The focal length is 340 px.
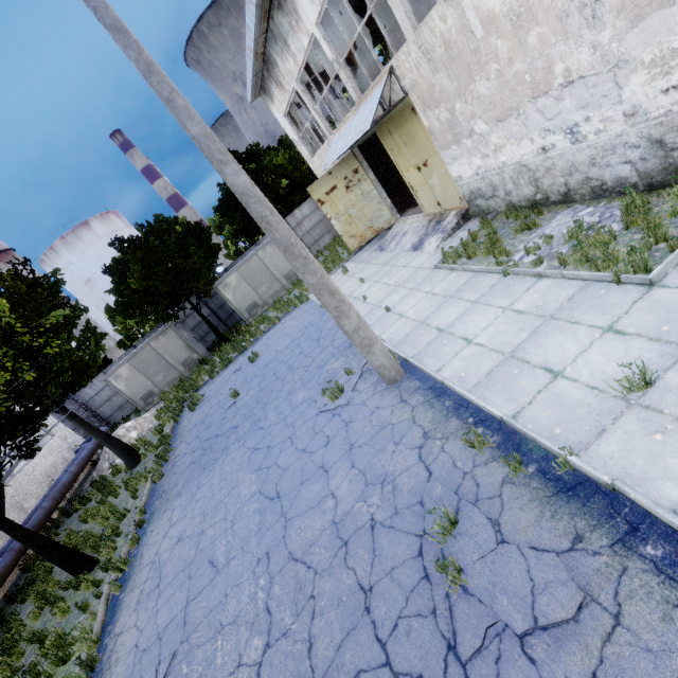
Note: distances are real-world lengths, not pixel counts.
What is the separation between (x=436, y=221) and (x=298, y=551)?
11880 millimetres

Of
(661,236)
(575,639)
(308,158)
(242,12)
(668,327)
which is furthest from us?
(242,12)

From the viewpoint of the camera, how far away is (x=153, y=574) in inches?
303

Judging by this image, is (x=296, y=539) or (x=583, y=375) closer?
(x=583, y=375)

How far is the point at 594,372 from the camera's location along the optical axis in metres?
4.63

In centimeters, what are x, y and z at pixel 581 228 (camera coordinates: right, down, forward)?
(490, -224, 686)

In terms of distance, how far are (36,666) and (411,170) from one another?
697 inches

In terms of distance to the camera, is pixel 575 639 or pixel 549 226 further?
pixel 549 226

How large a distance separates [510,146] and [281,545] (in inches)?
412

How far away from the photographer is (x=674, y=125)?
5.82 m

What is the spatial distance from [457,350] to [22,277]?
16418mm

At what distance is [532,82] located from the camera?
7172 mm

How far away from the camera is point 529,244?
8203 millimetres

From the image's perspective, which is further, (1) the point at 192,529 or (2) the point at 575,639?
(1) the point at 192,529

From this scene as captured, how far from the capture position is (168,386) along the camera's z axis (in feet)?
74.4

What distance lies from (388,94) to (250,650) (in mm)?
14066

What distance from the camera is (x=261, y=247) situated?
72.7 ft

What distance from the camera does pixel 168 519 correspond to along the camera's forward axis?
921 centimetres

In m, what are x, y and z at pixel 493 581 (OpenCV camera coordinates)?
(1.62, 2.54, 3.56)

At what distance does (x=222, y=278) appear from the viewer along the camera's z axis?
22.0 m

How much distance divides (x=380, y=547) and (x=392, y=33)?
26.8 metres

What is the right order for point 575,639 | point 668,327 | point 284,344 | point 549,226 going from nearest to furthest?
1. point 575,639
2. point 668,327
3. point 549,226
4. point 284,344

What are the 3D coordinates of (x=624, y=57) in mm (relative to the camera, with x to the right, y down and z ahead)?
(4813, -4742, 5715)
